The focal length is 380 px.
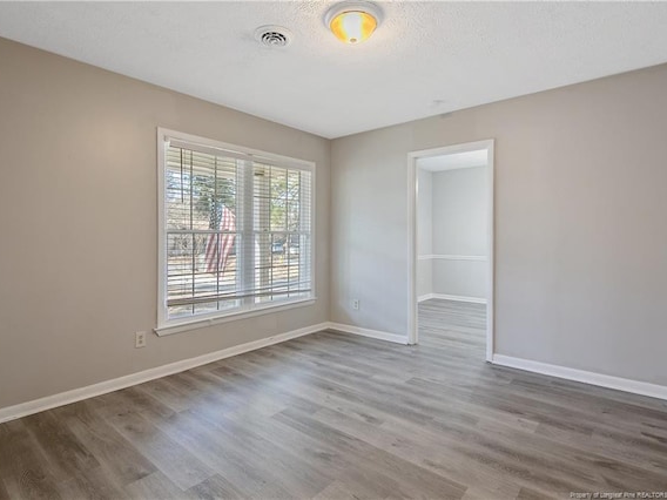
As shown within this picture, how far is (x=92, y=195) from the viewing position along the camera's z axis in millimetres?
2786

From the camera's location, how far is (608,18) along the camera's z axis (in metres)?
2.23

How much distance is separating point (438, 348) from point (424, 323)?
3.98 ft

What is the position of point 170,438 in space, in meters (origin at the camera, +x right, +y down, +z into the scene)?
(-0.98, 1.14, 2.23)

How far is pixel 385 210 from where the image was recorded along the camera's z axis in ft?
14.7

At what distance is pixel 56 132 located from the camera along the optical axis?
8.55ft

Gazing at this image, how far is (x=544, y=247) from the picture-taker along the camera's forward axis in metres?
3.41

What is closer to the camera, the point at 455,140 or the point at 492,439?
the point at 492,439

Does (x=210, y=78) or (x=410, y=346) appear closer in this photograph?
(x=210, y=78)

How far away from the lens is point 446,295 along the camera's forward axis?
7.60 meters

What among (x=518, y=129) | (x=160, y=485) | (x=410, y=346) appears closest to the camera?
(x=160, y=485)

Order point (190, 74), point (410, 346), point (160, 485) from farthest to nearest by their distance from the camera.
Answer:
1. point (410, 346)
2. point (190, 74)
3. point (160, 485)

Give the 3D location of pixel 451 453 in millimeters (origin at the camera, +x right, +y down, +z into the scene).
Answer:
(659, 1140, 2126)

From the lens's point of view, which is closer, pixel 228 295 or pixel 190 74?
pixel 190 74

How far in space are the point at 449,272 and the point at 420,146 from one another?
13.2ft

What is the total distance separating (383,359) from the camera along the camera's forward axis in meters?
3.75

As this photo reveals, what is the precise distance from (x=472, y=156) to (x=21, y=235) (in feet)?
19.3

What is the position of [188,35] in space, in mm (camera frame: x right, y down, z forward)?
(-929, -1373, 2373)

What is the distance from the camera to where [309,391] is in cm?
295

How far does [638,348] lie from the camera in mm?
3000

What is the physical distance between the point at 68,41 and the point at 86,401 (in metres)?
2.51

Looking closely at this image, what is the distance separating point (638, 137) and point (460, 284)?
4.69m

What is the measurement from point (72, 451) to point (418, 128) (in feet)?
13.3
